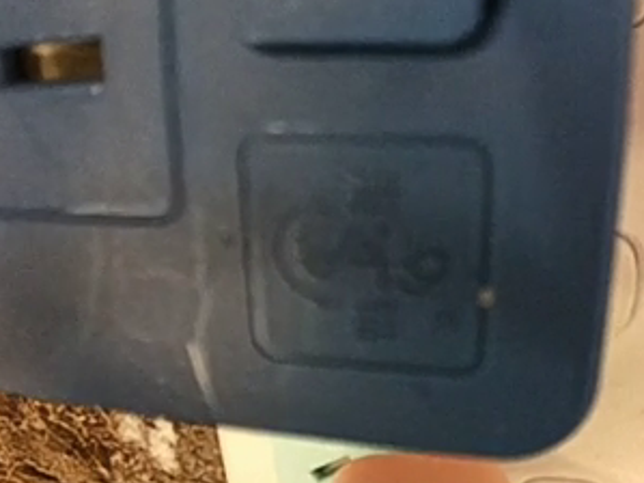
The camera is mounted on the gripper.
Along the viewing direction, how far away is the spot at pixel column 565, row 22? Roughly is fine. Reply in plain English. -> The distance from the camera to the spot at pixel column 565, row 22 is 3 centimetres.
Along the viewing direction, how far away is the spot at pixel column 457, row 57? Roughly is fine. Reply in plain English. -> The distance from the camera to the spot at pixel column 457, row 57 is 3 centimetres.
Along the viewing direction, how far away is the spot at pixel column 464, row 264? Roughly is fine. Reply in plain English. -> The distance from the camera to the spot at pixel column 464, row 264 is 4 centimetres.
Along the viewing direction, how far away is the spot at pixel column 401, row 477? Roughly is fine. Reply in plain English. -> The distance from the camera to the spot at pixel column 401, row 477 is 10 centimetres.
